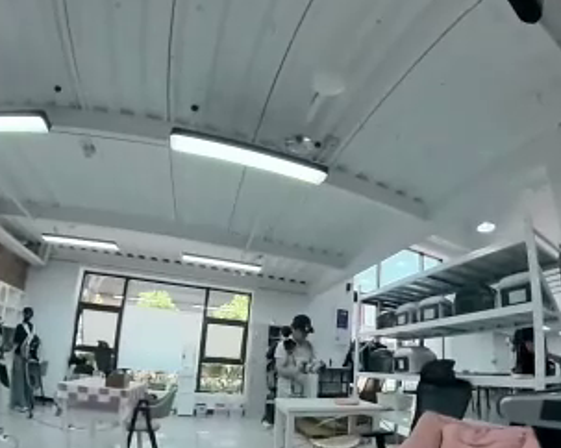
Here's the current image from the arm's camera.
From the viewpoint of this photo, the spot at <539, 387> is 0.84 metres away.
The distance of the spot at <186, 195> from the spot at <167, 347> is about 2.83 metres.
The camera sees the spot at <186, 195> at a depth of 3.52 metres.
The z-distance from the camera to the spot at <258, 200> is 3.51 metres.
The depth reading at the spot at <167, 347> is 4.67 metres.
